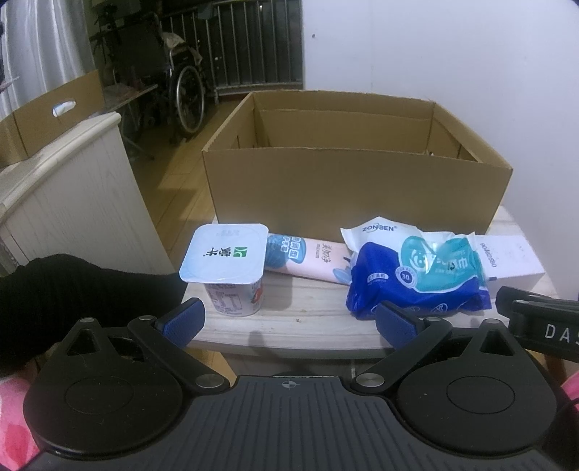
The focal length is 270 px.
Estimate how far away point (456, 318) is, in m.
0.216
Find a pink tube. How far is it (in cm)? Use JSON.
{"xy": [311, 259], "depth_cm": 25.4}
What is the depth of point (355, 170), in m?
0.223
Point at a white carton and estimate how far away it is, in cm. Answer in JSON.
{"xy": [514, 259], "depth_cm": 21.6}
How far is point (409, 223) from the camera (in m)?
0.256
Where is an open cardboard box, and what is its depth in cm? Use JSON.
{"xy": [355, 174], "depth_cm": 22.6}
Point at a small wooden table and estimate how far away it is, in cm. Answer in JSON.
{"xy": [308, 319], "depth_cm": 22.9}
